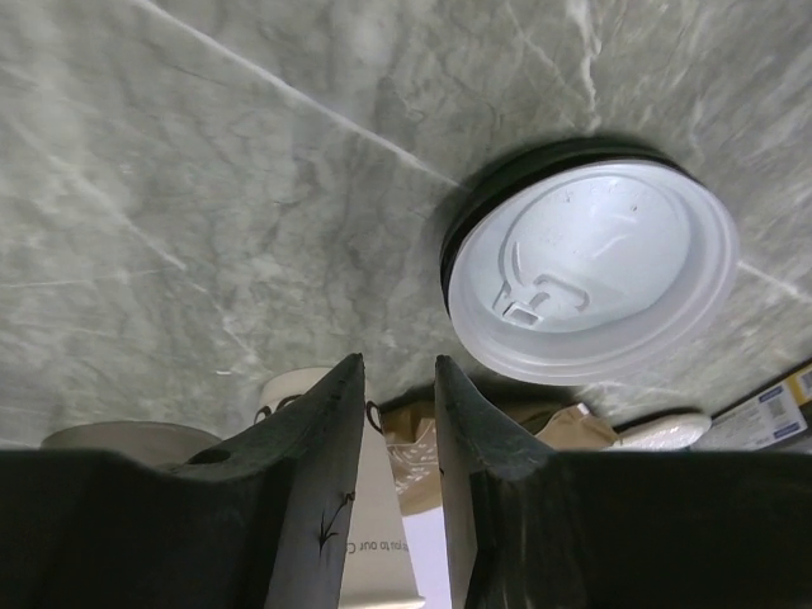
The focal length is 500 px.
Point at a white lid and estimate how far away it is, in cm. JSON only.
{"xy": [602, 265], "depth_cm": 17.4}
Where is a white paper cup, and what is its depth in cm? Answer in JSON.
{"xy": [378, 574], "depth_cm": 20.0}
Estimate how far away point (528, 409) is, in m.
0.296
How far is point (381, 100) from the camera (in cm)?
13.4
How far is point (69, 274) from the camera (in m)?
0.173
